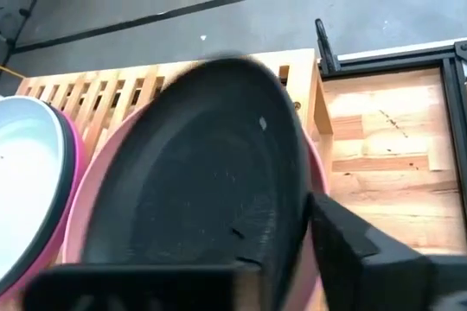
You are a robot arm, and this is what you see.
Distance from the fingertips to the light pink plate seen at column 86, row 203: 7.6 inches.
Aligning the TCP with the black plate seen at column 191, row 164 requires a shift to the left.
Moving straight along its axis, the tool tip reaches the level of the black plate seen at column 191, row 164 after 3.4 inches.
